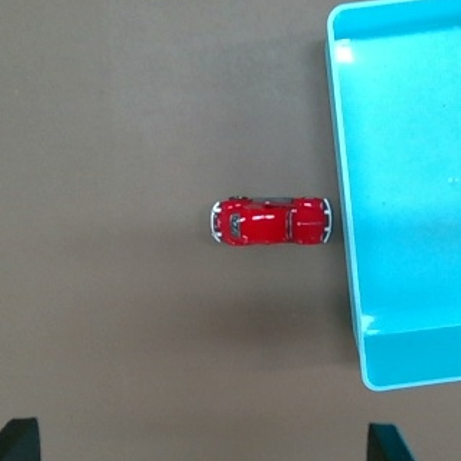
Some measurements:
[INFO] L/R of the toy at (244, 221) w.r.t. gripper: Right.
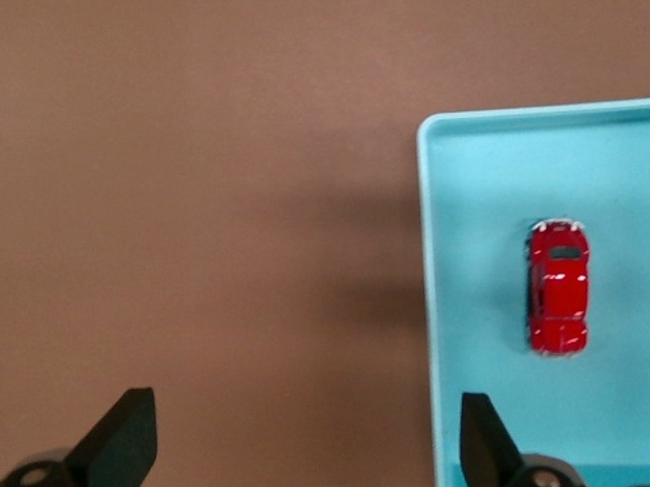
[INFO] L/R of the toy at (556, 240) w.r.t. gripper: Right.
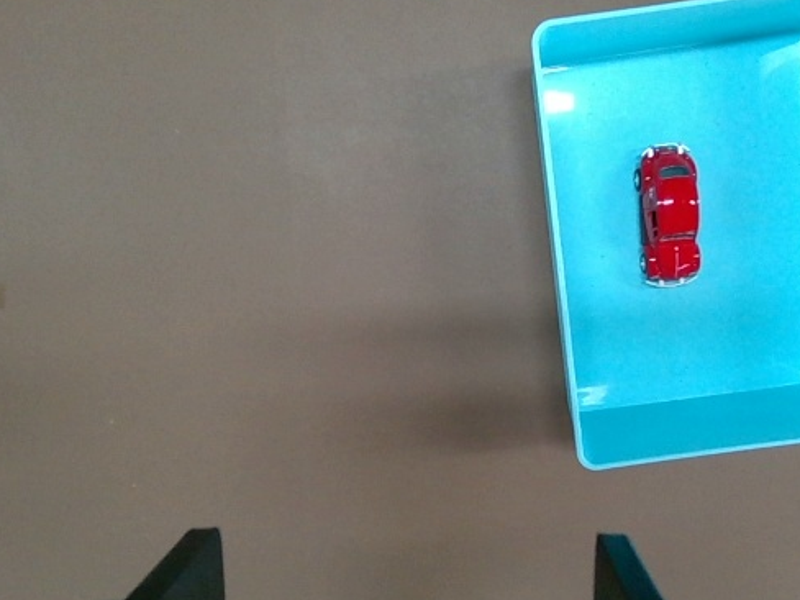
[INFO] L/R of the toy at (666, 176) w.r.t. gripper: Right.
